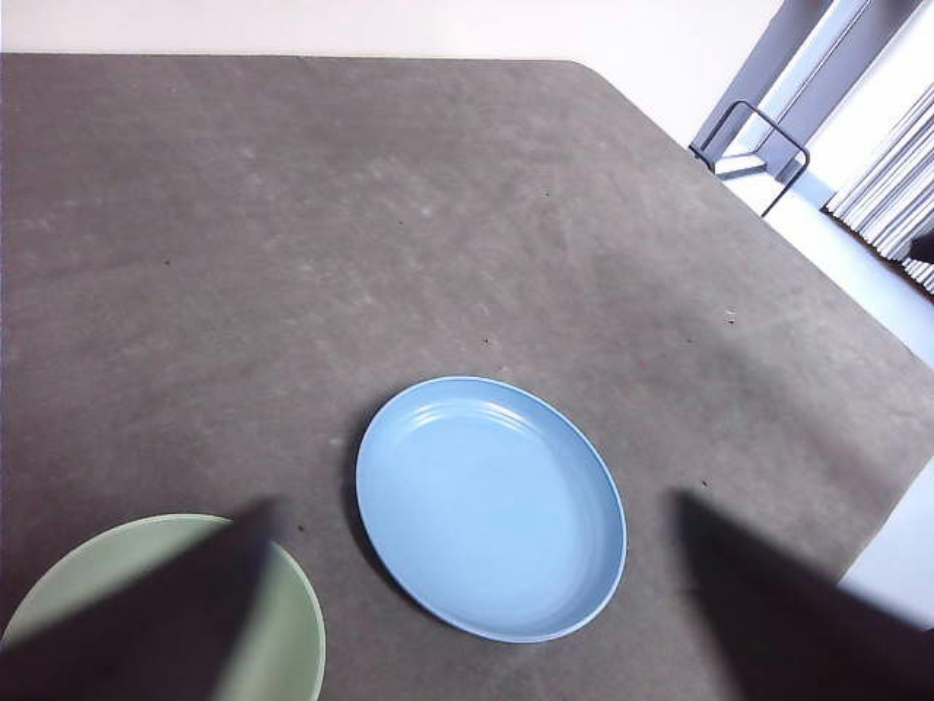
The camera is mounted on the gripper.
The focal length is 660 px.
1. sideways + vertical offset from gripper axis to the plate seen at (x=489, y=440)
right 0.8cm; down 17.3cm
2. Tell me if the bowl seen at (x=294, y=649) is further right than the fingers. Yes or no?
no
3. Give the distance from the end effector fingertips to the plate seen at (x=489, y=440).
about 39.2cm
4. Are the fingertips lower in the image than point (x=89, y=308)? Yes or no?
yes
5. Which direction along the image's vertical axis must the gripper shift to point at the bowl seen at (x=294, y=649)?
down
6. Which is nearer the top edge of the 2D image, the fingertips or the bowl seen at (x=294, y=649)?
the fingertips
